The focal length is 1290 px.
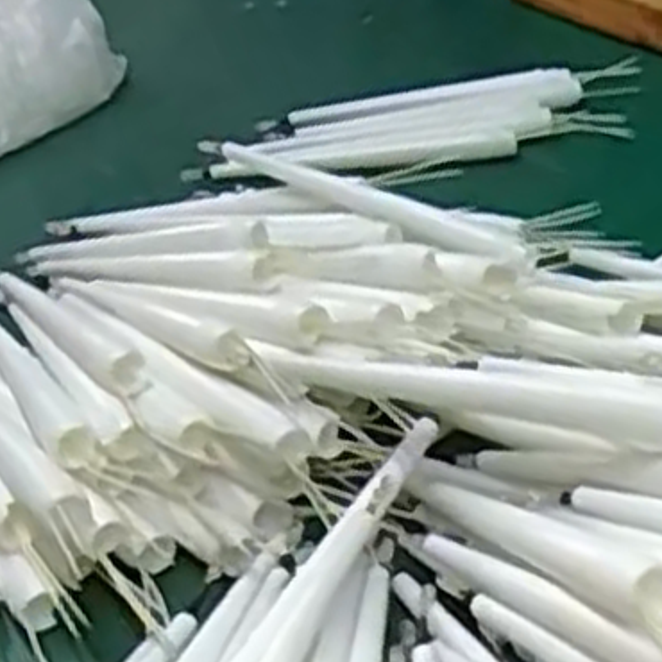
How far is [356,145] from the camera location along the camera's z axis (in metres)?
0.490

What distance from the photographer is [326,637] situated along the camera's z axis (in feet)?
0.850

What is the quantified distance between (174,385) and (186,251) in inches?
2.53

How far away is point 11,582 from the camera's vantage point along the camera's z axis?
0.303m

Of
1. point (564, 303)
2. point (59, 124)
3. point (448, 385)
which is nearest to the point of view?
point (448, 385)

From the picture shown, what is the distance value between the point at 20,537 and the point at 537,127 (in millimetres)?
261

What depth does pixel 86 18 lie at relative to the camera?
571mm

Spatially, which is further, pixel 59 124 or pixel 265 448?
pixel 59 124

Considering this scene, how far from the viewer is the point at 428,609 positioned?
0.272m

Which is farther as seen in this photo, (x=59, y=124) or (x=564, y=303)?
(x=59, y=124)

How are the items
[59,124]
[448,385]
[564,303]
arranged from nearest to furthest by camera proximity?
[448,385], [564,303], [59,124]

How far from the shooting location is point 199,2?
679 millimetres

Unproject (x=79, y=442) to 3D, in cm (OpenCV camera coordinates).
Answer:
(-5.8, 2.6, 30.7)

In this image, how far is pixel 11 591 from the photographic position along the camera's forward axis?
303mm

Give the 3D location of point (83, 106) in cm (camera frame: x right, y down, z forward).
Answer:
(-10.4, -9.5, 55.3)

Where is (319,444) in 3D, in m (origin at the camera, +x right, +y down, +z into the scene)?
(-0.002, 0.026, 0.302)

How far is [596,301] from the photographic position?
0.323 m

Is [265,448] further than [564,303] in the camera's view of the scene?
No

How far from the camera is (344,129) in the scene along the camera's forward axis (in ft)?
1.645

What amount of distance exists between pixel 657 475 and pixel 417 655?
0.059 metres

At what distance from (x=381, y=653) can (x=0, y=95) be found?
0.345 metres

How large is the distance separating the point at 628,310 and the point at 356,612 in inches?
4.36

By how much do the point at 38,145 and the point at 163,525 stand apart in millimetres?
264
